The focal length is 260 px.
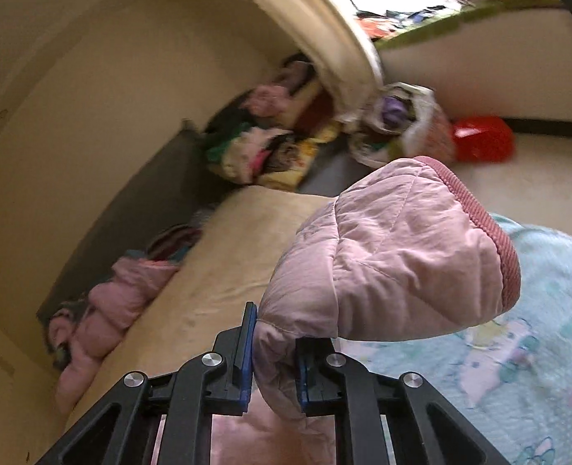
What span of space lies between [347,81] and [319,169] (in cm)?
55.7

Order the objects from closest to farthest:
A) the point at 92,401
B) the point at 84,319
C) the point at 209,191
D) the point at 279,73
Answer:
1. the point at 92,401
2. the point at 84,319
3. the point at 279,73
4. the point at 209,191

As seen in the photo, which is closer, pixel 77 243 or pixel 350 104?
pixel 350 104

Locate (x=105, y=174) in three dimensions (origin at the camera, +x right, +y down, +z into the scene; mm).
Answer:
(-1433, -496, 1633)

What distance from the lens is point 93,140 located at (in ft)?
5.061

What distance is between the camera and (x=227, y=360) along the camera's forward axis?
7.3cm

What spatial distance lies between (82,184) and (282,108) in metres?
1.671

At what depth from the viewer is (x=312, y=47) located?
119.8 cm

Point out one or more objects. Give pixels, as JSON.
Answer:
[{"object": "sleeve", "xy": [390, 249]}]

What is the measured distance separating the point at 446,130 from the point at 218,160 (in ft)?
4.134

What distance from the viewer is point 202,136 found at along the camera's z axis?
1.717 metres

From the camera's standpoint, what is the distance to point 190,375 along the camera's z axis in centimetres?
6.3

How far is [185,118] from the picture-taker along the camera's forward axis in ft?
5.951

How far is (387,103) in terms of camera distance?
1087mm

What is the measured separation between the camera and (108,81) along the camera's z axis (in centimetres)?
148.3

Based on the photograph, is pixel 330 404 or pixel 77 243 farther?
pixel 77 243

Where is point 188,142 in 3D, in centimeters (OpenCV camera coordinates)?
(-70.3, -67.0, 169.7)

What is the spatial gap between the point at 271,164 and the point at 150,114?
1229 millimetres
